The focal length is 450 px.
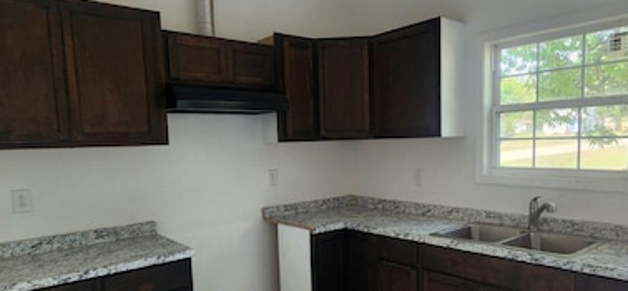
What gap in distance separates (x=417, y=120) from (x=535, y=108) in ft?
2.39

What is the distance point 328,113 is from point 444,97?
851mm

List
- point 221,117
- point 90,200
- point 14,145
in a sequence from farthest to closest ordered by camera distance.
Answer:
point 221,117, point 90,200, point 14,145

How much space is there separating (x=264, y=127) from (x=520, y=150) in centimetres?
176

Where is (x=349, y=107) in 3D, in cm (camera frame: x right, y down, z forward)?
(27, -27, 332)

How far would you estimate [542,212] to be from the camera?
256 centimetres

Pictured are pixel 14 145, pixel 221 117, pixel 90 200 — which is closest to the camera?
pixel 14 145

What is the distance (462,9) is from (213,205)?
216 cm

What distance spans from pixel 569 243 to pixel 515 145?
0.72 m

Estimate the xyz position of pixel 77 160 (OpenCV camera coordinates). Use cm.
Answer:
(-133, 10, 270)

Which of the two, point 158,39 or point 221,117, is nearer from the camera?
point 158,39

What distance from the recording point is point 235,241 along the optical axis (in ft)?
10.9

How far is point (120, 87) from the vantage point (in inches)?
99.2

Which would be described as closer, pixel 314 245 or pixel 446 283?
pixel 446 283

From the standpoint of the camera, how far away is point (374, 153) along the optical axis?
373 cm

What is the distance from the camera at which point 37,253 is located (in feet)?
8.28

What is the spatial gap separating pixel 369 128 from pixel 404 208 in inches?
27.4

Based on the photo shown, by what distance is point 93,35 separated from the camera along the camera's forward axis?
8.05 ft

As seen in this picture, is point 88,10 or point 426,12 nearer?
point 88,10

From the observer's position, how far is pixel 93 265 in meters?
2.23

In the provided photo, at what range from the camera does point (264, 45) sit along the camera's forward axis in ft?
10.2

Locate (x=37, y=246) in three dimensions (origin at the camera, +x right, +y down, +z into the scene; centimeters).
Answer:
(-147, 55, 254)

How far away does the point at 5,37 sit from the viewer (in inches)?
88.3
